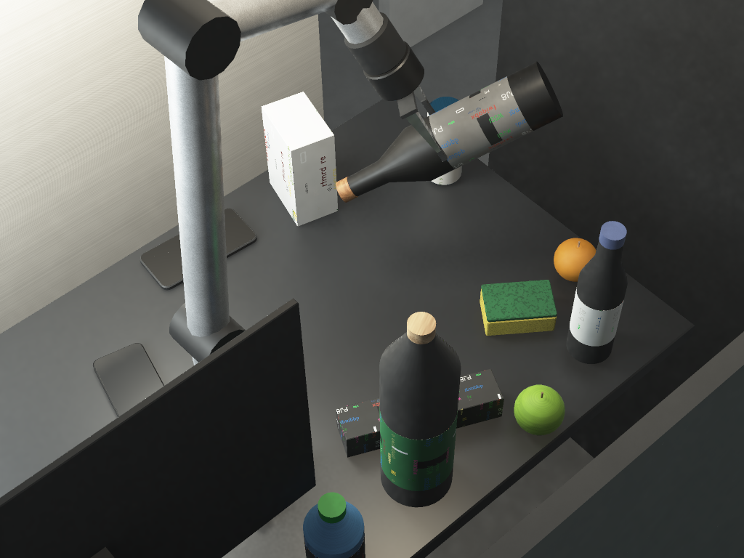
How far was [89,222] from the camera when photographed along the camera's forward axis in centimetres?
193.8

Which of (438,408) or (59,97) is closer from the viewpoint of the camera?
(438,408)

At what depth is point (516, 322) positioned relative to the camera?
5.320ft

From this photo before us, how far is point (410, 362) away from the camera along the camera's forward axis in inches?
50.65

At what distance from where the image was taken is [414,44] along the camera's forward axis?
3427mm

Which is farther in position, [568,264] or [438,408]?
[568,264]

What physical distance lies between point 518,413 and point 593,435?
108.4 centimetres

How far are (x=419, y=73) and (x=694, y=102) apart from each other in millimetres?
515

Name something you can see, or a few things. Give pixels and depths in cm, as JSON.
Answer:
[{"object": "box", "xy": [301, 158], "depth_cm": 166.4}]

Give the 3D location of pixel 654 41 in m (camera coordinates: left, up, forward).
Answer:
(-0.410, 0.343, 1.788)

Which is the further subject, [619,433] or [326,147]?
[619,433]

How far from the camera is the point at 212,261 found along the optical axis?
1.331 metres

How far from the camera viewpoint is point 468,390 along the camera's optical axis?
1.536 metres

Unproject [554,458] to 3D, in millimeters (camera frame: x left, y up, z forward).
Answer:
(-386, -378, 2606)

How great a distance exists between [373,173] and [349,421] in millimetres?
322

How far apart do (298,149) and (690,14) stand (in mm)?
573

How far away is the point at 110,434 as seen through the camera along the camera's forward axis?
3.432 feet

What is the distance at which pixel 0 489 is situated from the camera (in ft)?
4.938
